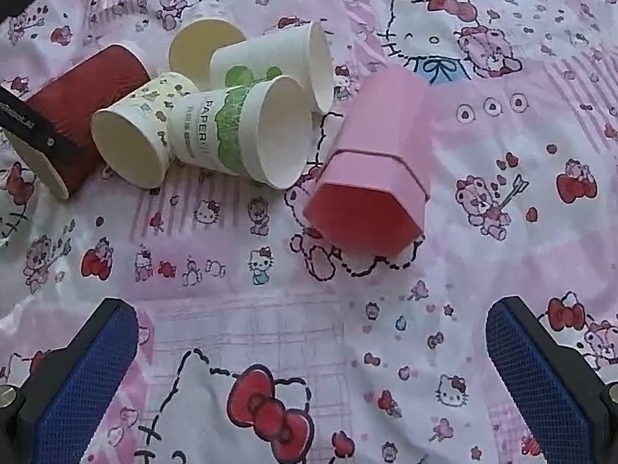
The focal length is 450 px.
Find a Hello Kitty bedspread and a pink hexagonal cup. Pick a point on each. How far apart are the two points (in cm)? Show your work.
Hello Kitty bedspread: at (311, 444), depth ≈ 19.5 cm
Pink hexagonal cup: at (367, 204), depth ≈ 23.3 cm
Offset across the image ≈ 12.2 cm
Depth offset = 23.3 − 19.5 = 3.8 cm
Distance = √(offset across the image² + depth offset²) = √(12.2² + 3.8²) = 12.8 cm
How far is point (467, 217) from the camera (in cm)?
26.9
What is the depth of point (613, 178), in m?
0.25
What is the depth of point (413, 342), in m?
0.23
